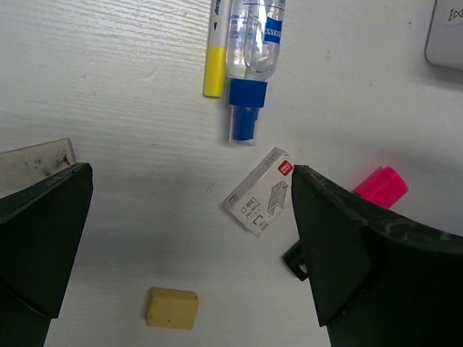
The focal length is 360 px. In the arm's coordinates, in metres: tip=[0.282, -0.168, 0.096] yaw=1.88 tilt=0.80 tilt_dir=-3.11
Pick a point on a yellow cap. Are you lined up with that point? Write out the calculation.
Yellow cap: at (214, 80)
Where the gripper would land if lowered straight down: (159, 142)
Error right in the image: about 0.034 m
Error up in the image: about 0.040 m
Image right, in the arm's axes = (cos(yaw), sin(yaw)) = (cos(1.88), sin(1.88)) = (-0.304, 0.953)
Image up, in the arm's axes = (-sin(yaw), cos(yaw)) = (-0.953, -0.304)
Move = error right * image right + error up * image up = 0.034 * (-0.304, 0.953) + 0.040 * (-0.953, -0.304) = (-0.048, 0.020) m
Goal = tip + move = (0.282, -0.168) + (-0.048, 0.020) = (0.234, -0.148) m
Length of the move = sqrt((-0.048)^2 + 0.020^2) = 0.052 m
Lined up (within 0.02 m)? 0.052 >= 0.02, so no
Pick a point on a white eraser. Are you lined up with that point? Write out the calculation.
White eraser: at (15, 168)
Where the gripper would land if lowered straight down: (159, 142)
Error right in the image: about -0.084 m
Error up in the image: about -0.011 m
Image right, in the arm's axes = (cos(yaw), sin(yaw)) = (cos(1.88), sin(1.88)) = (-0.304, 0.953)
Image up, in the arm's axes = (-sin(yaw), cos(yaw)) = (-0.953, -0.304)
Move = error right * image right + error up * image up = -0.084 * (-0.304, 0.953) + (-0.011) * (-0.953, -0.304) = (0.036, -0.077) m
Goal = tip + move = (0.282, -0.168) + (0.036, -0.077) = (0.318, -0.245) m
Length of the move = sqrt(0.036^2 + (-0.077)^2) = 0.085 m
Lined up (within 0.02 m)? 0.085 >= 0.02, so no
